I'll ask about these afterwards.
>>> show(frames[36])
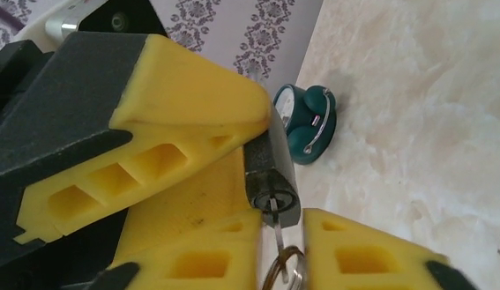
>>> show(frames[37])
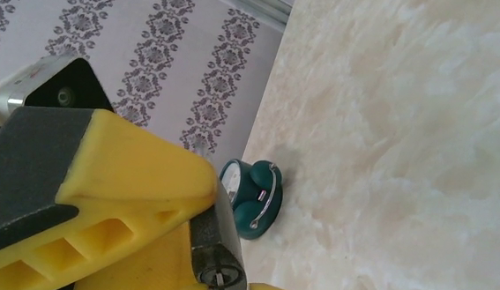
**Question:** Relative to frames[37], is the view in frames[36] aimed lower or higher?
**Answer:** lower

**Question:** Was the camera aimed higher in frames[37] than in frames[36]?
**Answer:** yes

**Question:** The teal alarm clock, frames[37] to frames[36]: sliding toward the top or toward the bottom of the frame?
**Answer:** toward the top

